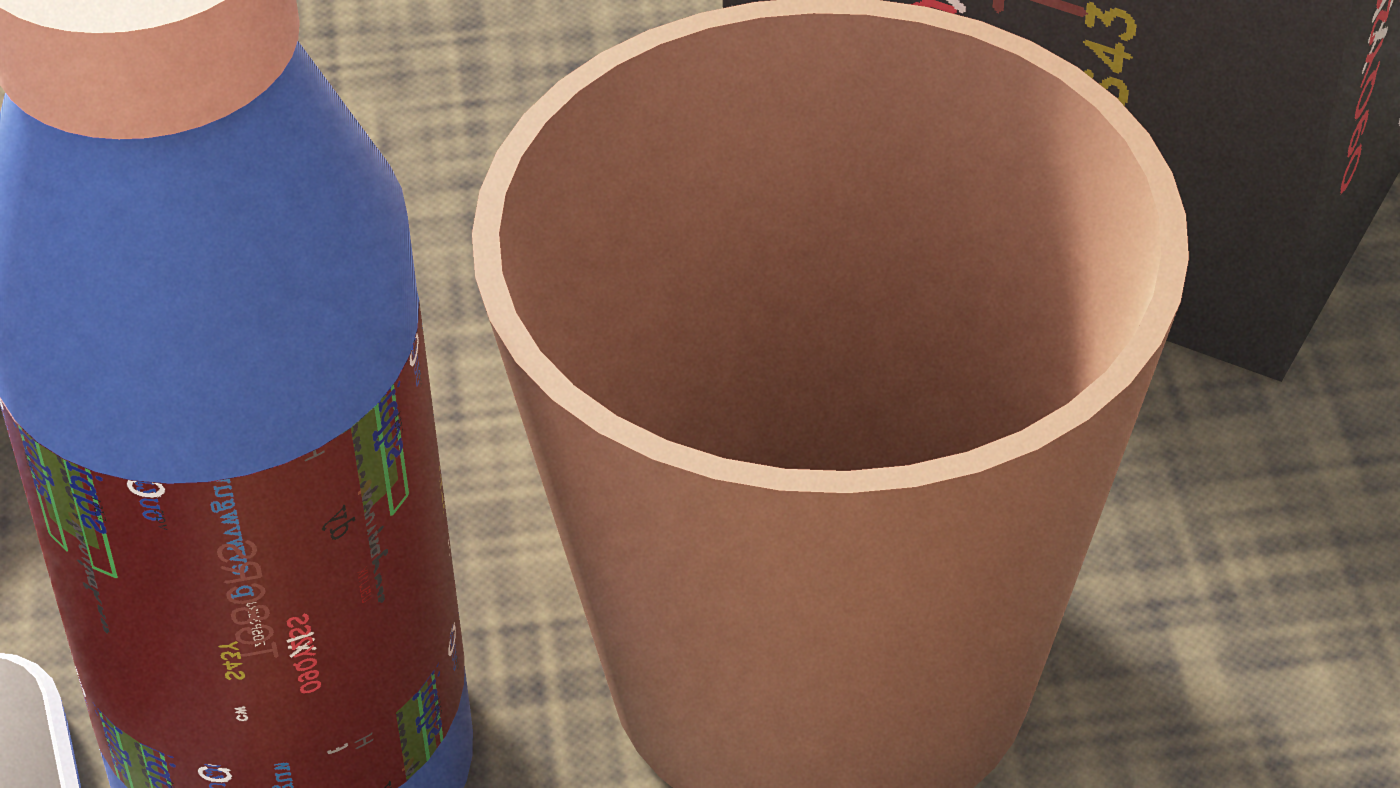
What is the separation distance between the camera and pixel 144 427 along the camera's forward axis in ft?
0.96

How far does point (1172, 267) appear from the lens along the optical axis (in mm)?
316

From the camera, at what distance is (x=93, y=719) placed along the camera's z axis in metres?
0.35

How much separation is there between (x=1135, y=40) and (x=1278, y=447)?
0.06m

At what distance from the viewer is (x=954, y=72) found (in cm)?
34.7

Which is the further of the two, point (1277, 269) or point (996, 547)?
point (1277, 269)

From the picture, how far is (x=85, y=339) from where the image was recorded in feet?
0.94

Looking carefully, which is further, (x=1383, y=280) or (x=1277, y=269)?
(x=1383, y=280)

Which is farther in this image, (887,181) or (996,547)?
(887,181)

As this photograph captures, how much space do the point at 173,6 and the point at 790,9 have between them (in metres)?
0.10

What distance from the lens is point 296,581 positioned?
31.2cm

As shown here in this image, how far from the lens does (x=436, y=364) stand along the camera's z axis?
417 millimetres

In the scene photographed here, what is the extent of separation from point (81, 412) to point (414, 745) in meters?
0.07

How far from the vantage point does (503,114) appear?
0.45m

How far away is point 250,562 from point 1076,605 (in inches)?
4.91

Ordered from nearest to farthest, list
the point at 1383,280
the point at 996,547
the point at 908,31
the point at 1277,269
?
1. the point at 996,547
2. the point at 908,31
3. the point at 1277,269
4. the point at 1383,280

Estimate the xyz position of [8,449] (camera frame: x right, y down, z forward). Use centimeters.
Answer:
(-9.7, 0.8, 40.7)

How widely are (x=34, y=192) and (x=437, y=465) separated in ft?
0.21

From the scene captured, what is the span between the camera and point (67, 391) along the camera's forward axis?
291 mm

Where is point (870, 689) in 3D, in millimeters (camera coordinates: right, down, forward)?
(19, 34, 329)

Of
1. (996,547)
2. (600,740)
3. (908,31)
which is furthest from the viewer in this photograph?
(600,740)

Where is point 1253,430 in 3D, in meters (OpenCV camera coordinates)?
(0.078, 0.005, 0.405)
